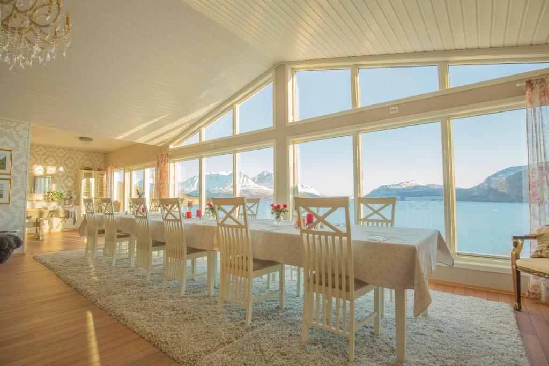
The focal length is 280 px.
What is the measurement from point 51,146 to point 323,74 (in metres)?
9.71

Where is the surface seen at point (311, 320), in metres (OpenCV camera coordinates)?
(0.26, 0.99, 2.01)

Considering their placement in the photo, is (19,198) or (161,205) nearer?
(161,205)

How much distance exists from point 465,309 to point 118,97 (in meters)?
6.17

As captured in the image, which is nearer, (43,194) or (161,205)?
(161,205)

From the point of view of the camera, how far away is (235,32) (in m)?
4.32

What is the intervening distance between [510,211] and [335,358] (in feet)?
9.89

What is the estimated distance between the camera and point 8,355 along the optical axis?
1960mm

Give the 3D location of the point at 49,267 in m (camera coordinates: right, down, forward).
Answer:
(-3.55, 1.33, 4.44)

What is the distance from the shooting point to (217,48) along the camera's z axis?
4707 mm

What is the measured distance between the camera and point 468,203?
3.65m

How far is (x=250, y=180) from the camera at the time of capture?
6141 millimetres

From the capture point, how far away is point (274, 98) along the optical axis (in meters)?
5.56

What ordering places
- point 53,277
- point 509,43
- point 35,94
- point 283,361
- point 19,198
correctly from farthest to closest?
1. point 19,198
2. point 35,94
3. point 53,277
4. point 509,43
5. point 283,361

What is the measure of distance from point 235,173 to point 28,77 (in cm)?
383

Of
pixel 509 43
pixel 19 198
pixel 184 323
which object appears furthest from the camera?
pixel 19 198

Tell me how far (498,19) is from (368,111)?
1.82m

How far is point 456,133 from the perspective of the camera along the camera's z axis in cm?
376

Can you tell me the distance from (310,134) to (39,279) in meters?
4.55

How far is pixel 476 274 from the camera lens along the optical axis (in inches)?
134

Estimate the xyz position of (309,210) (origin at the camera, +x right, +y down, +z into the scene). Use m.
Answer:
(0.25, 0.20, 2.01)

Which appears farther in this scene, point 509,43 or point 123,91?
point 123,91

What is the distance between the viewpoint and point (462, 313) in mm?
2586
